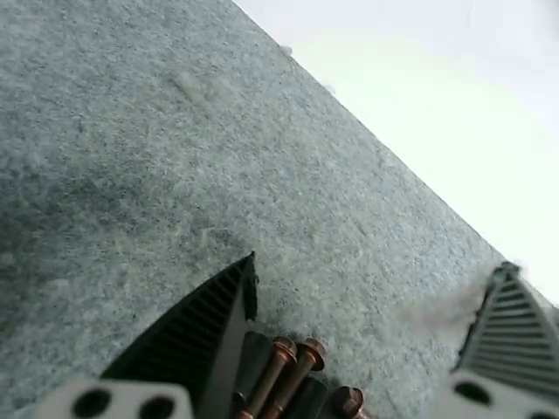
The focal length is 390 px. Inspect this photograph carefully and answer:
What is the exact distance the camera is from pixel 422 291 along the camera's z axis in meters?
0.349

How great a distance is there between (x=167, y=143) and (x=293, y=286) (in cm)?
12.0

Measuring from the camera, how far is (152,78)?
0.265 metres

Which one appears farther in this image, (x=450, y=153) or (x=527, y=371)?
(x=450, y=153)

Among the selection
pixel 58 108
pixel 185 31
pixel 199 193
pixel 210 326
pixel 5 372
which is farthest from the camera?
pixel 185 31

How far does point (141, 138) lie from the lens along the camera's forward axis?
0.766 ft

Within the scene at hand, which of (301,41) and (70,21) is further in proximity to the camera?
(301,41)

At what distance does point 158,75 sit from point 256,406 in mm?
215

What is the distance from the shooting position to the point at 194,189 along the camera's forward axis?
240 mm

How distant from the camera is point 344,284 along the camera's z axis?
0.939ft

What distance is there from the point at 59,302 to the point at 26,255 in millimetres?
24

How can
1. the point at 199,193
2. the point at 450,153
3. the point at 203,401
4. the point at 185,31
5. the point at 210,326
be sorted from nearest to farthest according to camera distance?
the point at 203,401, the point at 210,326, the point at 199,193, the point at 185,31, the point at 450,153

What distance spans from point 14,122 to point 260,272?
150 mm

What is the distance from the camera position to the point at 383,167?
0.423 meters

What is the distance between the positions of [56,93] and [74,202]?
0.218 ft

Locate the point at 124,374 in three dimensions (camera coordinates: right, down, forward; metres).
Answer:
(-0.031, 0.033, 0.080)

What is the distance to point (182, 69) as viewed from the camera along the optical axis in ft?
0.952

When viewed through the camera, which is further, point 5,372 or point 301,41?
point 301,41

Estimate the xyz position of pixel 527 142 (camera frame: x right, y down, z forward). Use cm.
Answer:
(26.5, -7.1, 42.1)

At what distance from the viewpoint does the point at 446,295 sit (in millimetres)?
374

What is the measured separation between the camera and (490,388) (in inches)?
2.73

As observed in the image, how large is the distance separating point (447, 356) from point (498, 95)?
0.851 feet

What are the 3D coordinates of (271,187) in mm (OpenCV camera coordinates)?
(-6, -17, 287)
